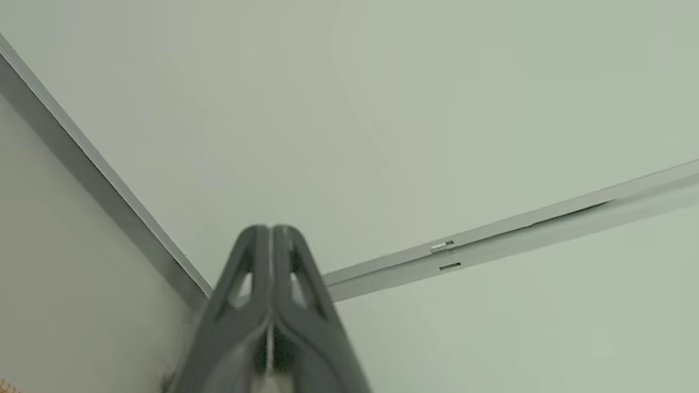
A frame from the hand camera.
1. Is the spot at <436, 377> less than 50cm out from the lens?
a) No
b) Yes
a) No
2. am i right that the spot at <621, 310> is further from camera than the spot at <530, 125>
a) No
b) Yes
b) Yes
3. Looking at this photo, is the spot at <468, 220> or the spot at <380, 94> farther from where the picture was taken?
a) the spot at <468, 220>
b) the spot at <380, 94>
a) the spot at <468, 220>
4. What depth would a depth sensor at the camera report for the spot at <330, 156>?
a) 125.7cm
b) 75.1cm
b) 75.1cm
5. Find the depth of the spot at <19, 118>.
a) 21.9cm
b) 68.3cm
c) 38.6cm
b) 68.3cm
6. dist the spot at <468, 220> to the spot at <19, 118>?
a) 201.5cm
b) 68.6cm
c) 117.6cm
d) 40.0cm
b) 68.6cm
